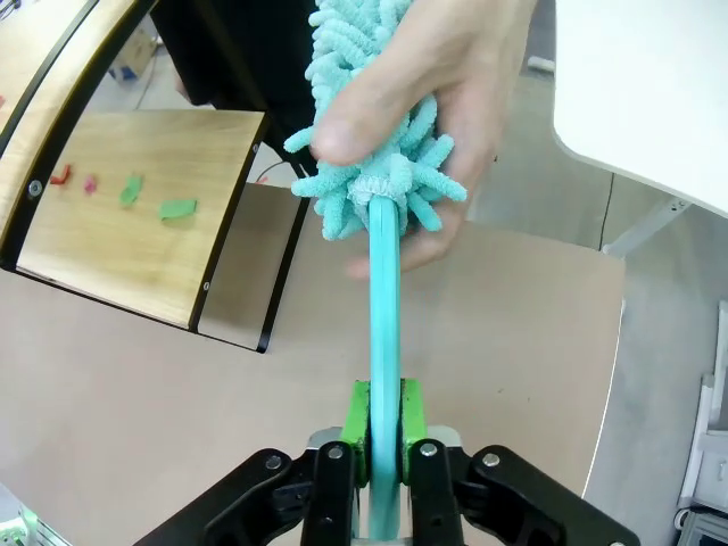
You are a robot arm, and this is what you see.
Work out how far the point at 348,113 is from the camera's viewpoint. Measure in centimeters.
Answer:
12.7
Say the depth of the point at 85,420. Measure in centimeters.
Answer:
46.4
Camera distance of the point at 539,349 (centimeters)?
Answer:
41.4
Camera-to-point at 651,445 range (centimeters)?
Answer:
105.2
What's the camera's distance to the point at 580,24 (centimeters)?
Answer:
52.4
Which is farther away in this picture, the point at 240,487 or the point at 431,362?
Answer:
point at 431,362
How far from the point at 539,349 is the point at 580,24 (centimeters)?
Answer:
55.0
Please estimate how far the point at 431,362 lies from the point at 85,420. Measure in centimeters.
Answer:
47.7
